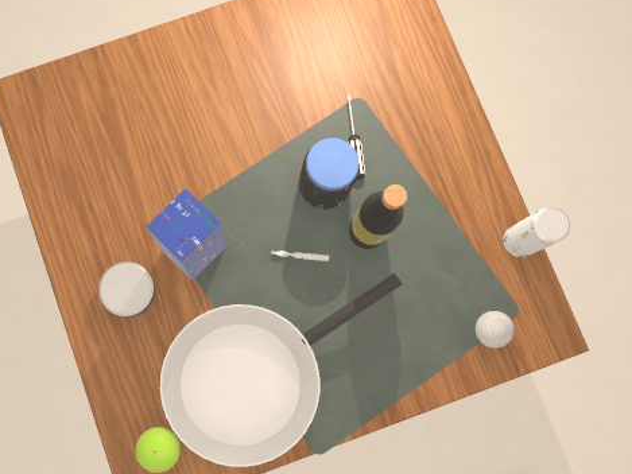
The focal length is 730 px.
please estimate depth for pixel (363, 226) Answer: 1.076 metres
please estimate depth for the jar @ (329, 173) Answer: 1.080 metres
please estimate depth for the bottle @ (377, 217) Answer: 1.026 metres
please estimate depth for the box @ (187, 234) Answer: 0.973 metres
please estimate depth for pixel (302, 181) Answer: 1.133 metres
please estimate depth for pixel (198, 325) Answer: 1.107 metres
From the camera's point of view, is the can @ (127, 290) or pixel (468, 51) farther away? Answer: Pixel (468, 51)
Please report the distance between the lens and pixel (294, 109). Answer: 1.223 metres
